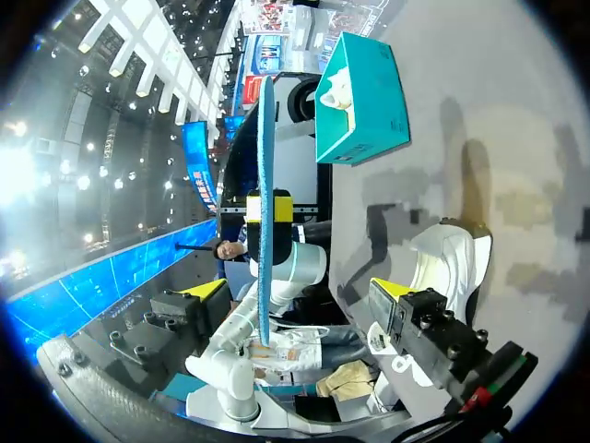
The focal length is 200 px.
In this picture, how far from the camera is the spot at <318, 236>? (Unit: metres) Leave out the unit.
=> 1.900
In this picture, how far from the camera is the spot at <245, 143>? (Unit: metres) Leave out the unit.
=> 2.599
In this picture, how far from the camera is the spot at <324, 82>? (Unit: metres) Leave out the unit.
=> 0.579
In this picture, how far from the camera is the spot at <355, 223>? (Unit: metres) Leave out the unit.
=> 0.694
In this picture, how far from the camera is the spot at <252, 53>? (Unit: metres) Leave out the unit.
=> 5.462
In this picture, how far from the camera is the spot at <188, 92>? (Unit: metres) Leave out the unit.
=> 5.204
